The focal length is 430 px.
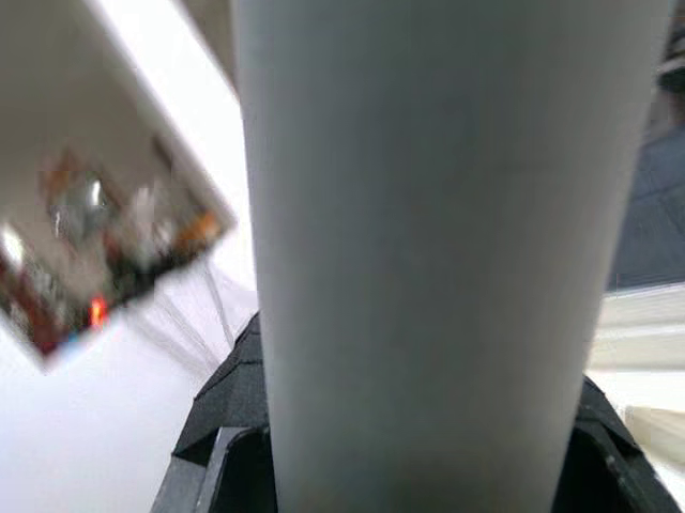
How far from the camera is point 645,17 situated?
40mm

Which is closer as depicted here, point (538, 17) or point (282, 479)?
point (538, 17)

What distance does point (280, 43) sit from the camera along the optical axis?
4.1 cm

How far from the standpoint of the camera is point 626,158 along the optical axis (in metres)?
0.04

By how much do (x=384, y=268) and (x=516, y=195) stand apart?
14mm

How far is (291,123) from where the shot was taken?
4.3 centimetres

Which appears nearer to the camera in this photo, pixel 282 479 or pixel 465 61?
pixel 465 61

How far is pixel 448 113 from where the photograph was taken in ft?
0.13

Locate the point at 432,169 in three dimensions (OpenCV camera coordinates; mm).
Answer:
(8, -8, 40)

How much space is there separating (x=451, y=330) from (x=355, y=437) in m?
0.02

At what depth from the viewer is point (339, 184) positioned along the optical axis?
0.138ft

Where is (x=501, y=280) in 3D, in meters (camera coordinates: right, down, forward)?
(0.015, 0.003, 0.042)

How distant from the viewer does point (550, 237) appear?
0.04 metres

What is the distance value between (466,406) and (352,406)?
0.01 meters

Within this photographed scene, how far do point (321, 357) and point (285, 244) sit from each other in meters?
0.01

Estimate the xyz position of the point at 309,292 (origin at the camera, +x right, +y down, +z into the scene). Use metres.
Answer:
(-0.004, 0.004, 0.047)

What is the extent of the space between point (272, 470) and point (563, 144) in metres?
0.05

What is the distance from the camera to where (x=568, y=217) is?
4.2cm

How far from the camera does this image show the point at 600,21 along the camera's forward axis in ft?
0.12

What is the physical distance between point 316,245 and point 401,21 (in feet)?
0.07
